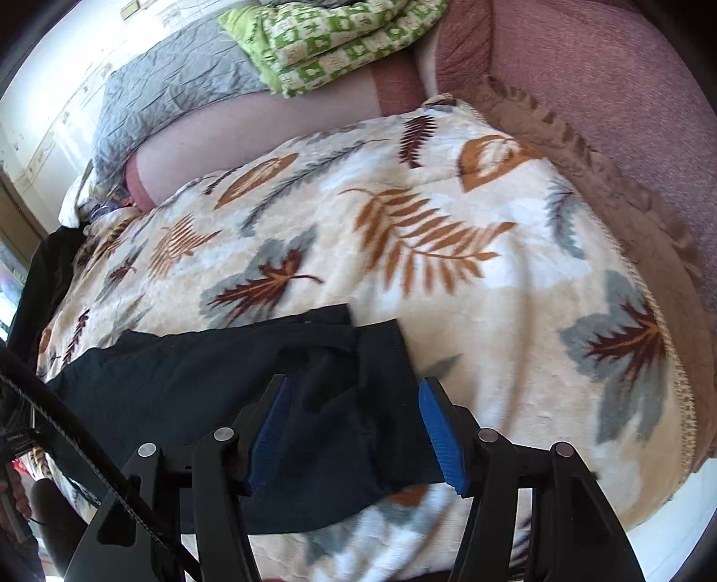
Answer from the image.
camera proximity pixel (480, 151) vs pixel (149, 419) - pixel (149, 419)
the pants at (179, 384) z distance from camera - 18.3 cm
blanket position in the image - (493, 313)
